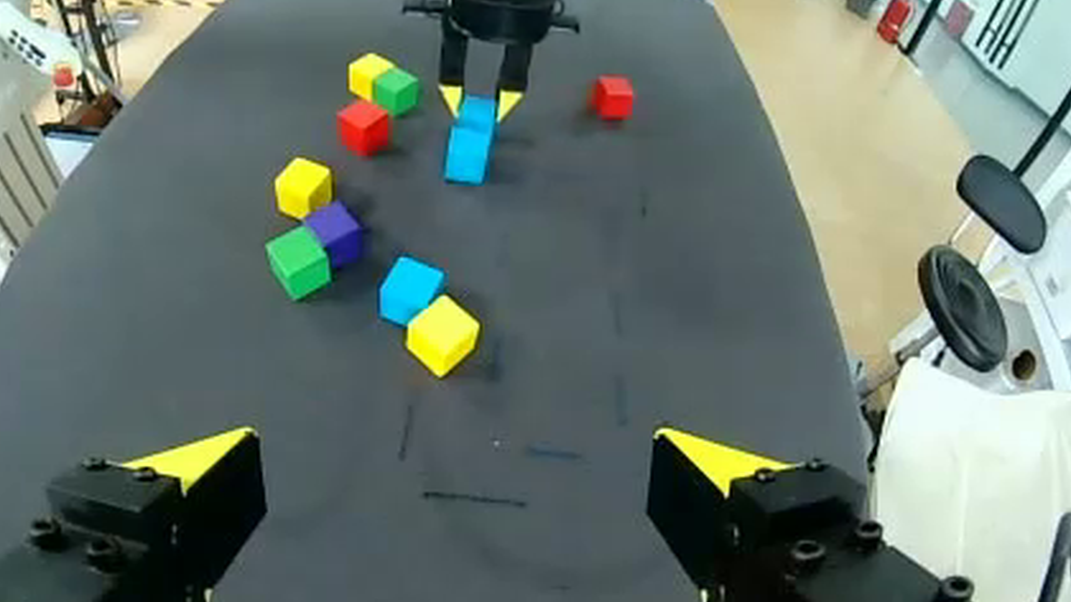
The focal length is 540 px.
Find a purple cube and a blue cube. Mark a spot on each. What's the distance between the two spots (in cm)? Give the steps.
Purple cube: pixel (332, 223), depth ≈ 34.5 cm
Blue cube: pixel (411, 286), depth ≈ 32.4 cm
Offset in the image plane ≈ 6.8 cm
Depth offset = 34.5 - 32.4 = 2.1 cm
Straight-line distance = √(offset in the image plane² + depth offset²) = √(6.8² + 2.1²) = 7.1 cm
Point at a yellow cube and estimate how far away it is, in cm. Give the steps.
Pixel: (444, 332)
Opposite edges: (419, 358), (466, 311)
Span in pixels = √((466 - 419)² + (358 - 311)²) = 66 px
Real span ≈ 3.9 cm
Distance from the camera = focal length · real span / span in pixels = 540 · 3.9 / 66 = 31.9 cm
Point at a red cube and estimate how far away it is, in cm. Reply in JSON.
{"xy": [365, 126], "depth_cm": 41.0}
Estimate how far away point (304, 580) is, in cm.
23.5
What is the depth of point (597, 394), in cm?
32.8
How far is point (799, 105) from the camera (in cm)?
211.4
